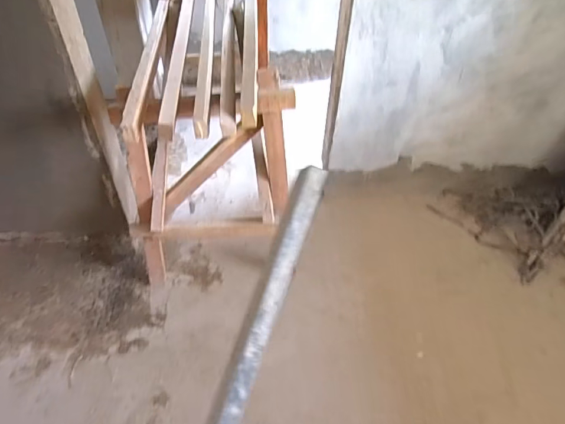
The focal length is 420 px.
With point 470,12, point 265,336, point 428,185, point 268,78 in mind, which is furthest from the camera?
point 428,185

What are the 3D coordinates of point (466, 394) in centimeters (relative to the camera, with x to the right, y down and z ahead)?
(54.3, 54.7, 149.7)

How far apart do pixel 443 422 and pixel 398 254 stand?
0.534 m

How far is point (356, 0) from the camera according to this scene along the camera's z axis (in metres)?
1.198

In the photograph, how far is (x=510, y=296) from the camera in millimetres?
1567

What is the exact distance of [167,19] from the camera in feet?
4.318

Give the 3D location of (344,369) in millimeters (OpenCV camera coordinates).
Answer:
(167, 462, 1380)

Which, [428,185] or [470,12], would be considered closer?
[470,12]

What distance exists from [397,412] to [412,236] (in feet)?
2.029

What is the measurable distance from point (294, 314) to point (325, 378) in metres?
0.202

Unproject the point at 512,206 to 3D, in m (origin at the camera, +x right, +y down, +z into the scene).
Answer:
(0.844, -0.038, 1.778)

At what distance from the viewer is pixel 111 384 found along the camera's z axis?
1340 mm

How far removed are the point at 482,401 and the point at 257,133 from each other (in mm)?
1061

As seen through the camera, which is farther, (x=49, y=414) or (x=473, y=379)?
(x=473, y=379)

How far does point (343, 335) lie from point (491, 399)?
455 millimetres

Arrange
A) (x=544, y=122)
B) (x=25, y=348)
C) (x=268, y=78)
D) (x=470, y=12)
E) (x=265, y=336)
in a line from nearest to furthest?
1. (x=265, y=336)
2. (x=268, y=78)
3. (x=470, y=12)
4. (x=25, y=348)
5. (x=544, y=122)

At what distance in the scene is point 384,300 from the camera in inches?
63.67

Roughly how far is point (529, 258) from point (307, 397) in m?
0.910

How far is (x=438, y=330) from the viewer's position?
1.556 meters

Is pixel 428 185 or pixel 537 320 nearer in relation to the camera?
pixel 537 320

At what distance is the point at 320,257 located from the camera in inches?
63.80

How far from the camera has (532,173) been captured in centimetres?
173.5

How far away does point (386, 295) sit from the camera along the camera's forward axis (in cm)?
162.7
